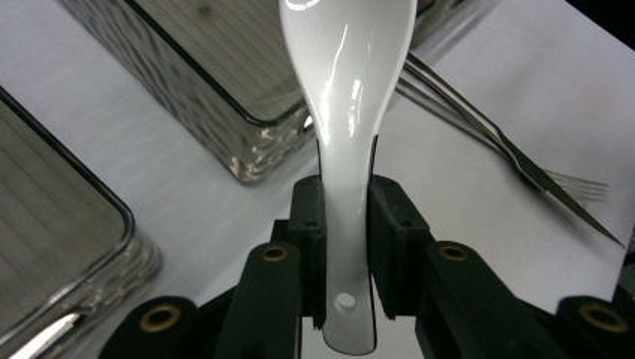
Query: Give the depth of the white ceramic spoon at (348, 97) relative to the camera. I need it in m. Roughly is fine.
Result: Around 0.09m
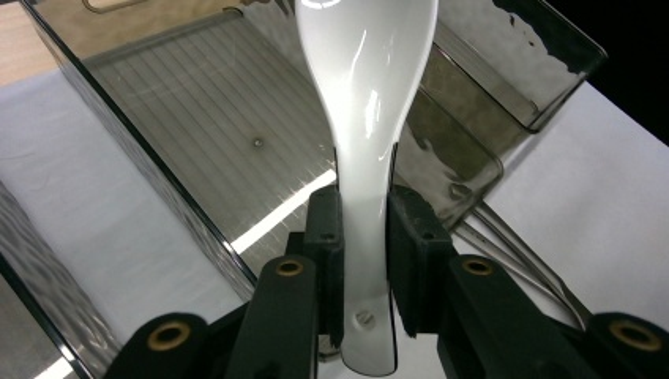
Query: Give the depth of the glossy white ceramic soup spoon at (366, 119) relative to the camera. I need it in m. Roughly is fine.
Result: Around 0.09m
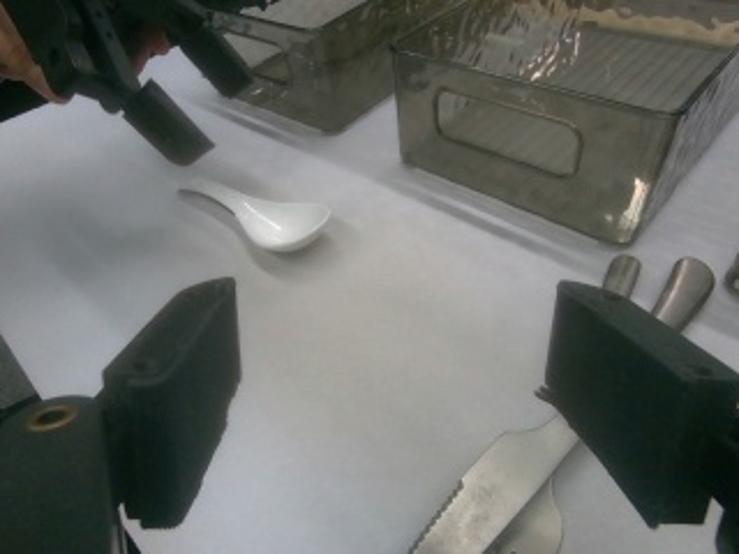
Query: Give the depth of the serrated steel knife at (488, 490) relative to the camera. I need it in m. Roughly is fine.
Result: Around 0.17m
